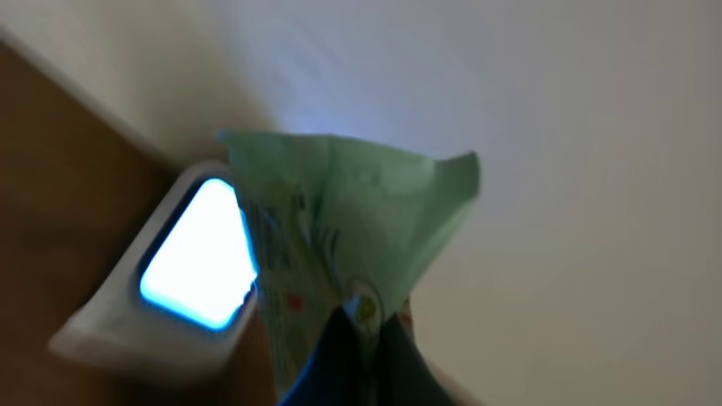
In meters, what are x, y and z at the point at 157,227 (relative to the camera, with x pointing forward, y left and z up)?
(0.217, 0.120, -0.015)

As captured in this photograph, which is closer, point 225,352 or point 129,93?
point 129,93

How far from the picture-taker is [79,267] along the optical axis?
243 millimetres

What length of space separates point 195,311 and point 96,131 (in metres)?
0.163

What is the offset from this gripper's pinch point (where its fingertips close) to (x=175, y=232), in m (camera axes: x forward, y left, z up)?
(0.128, 0.111, 0.016)

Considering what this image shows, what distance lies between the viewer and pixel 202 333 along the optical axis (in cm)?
23.1

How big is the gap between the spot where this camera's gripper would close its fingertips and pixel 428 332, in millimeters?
382

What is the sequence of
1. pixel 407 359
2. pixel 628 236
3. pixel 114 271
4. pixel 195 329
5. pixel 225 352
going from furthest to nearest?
pixel 225 352, pixel 628 236, pixel 195 329, pixel 114 271, pixel 407 359

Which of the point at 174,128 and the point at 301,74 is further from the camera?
the point at 174,128

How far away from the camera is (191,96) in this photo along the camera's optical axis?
257 millimetres

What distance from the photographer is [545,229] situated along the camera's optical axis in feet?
0.912

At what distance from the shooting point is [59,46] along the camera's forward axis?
0.819 feet

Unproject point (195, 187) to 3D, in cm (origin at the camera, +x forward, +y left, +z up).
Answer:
(23.2, 10.3, 0.9)

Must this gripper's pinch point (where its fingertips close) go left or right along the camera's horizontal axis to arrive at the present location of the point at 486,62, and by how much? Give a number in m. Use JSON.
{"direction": "right", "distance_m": 0.070}

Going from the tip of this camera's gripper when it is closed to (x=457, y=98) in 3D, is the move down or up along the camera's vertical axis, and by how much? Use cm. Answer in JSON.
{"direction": "up", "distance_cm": 9.6}

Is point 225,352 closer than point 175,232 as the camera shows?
No

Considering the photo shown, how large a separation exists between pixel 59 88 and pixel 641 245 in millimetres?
445

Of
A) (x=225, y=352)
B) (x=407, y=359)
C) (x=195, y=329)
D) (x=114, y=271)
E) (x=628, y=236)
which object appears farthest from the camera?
(x=225, y=352)

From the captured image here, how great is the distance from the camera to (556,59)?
18.8 cm

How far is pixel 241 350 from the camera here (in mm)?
310

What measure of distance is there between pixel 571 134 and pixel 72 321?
328 millimetres

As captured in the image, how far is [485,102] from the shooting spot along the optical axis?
214 mm

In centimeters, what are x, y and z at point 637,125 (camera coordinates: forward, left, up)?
(20.4, -15.7, 4.3)

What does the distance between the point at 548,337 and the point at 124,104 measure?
0.461 meters

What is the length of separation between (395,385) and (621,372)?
0.493 m

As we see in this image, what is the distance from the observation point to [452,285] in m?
0.360

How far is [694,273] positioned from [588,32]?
225mm
